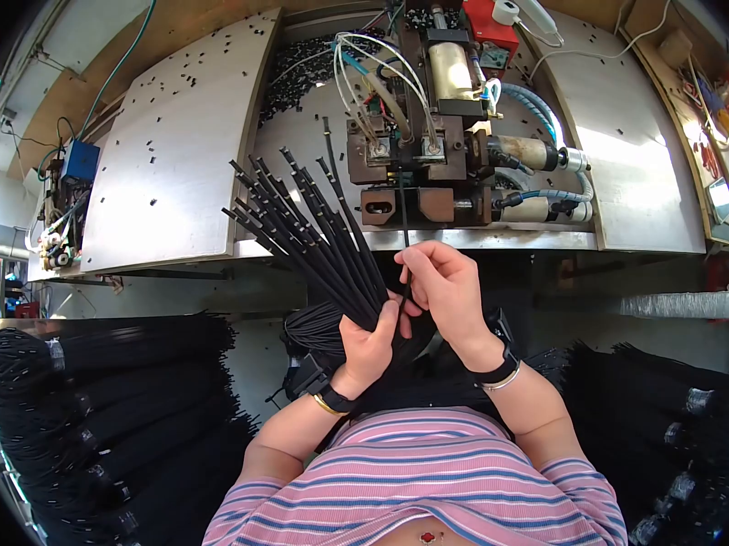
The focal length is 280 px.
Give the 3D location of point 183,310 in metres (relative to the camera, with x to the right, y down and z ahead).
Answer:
(-0.931, 0.190, 1.211)

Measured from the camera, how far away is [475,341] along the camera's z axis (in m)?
0.26

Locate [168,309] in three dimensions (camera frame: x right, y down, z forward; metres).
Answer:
(-1.063, 0.194, 1.238)

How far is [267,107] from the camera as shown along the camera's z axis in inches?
18.72

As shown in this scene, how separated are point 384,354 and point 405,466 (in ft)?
0.42

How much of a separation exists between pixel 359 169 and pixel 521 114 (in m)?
0.38

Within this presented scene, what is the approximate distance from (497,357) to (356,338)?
15.7cm

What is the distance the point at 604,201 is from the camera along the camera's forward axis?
277 mm

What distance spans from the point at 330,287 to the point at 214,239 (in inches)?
8.35

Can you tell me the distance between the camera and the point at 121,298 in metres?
1.24

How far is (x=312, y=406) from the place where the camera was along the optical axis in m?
0.33

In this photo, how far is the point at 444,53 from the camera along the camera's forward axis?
244 millimetres

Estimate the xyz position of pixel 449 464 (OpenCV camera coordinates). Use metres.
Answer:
(0.078, 0.178, 0.206)

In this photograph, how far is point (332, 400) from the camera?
328mm

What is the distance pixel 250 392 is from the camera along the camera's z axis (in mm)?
1087

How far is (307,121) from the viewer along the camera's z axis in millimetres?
463

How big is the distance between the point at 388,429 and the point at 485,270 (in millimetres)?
402

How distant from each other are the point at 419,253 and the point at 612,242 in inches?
11.37
